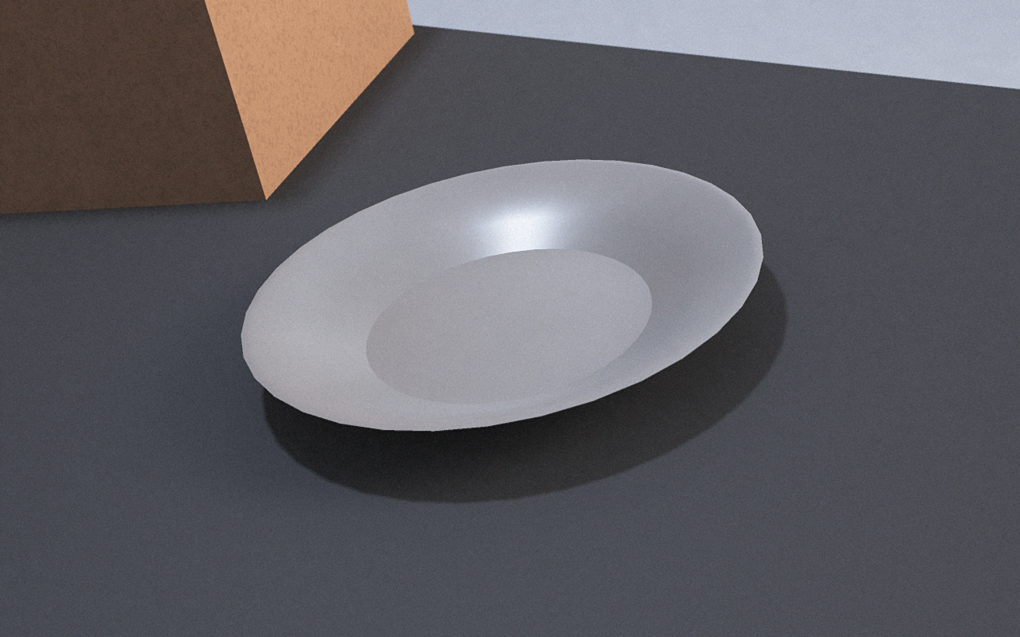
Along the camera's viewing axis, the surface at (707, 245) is 44 cm out.
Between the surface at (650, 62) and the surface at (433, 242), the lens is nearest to the surface at (433, 242).
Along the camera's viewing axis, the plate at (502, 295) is 46 cm out.
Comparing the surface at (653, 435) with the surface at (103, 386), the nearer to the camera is the surface at (653, 435).
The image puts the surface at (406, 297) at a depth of 47 cm.
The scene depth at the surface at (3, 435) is 45 cm.
